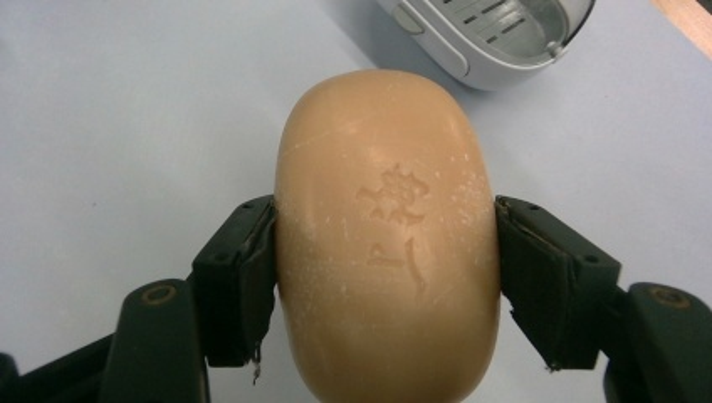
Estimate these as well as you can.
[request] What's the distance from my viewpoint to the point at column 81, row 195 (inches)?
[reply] About 7.8 inches.
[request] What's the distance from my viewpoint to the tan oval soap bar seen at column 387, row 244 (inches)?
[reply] About 3.0 inches.
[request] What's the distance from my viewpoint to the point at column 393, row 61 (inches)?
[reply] About 9.1 inches.
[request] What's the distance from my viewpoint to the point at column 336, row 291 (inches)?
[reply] About 3.0 inches.
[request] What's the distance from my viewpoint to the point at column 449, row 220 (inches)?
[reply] About 3.2 inches.
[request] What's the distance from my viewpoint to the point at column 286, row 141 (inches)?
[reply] About 3.6 inches.
